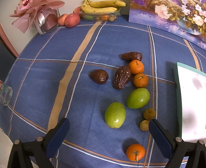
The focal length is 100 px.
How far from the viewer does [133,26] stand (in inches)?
13.48

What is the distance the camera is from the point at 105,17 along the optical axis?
14.47 inches

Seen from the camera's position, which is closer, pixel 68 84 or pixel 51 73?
pixel 68 84

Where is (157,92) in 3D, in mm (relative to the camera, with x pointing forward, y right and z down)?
(206, 134, 19)

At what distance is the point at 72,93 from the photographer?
223 mm

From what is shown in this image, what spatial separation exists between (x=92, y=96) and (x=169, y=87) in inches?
8.02

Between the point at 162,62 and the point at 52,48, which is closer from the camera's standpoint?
the point at 162,62

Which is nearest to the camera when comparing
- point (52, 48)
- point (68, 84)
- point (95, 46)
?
point (68, 84)

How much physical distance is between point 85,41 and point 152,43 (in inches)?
9.33

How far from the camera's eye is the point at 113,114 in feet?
0.530

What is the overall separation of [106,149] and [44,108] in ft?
0.600

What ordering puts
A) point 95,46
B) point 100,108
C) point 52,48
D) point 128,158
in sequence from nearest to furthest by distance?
point 128,158 < point 100,108 < point 95,46 < point 52,48

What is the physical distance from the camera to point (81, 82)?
0.235m

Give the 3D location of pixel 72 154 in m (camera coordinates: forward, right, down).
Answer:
(0.156, -0.069, 0.148)

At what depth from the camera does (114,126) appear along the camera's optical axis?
158 mm

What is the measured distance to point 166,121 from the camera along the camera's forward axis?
170mm

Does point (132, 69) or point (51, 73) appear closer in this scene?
point (132, 69)

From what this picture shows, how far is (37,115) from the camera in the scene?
20.3 centimetres

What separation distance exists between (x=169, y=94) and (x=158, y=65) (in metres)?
0.093

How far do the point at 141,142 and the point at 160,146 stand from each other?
0.379 feet

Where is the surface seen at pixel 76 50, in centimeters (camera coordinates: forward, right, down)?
(29.4, -8.8, -11.2)

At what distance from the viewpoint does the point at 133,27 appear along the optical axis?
1.109ft

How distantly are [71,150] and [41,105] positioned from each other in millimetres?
144
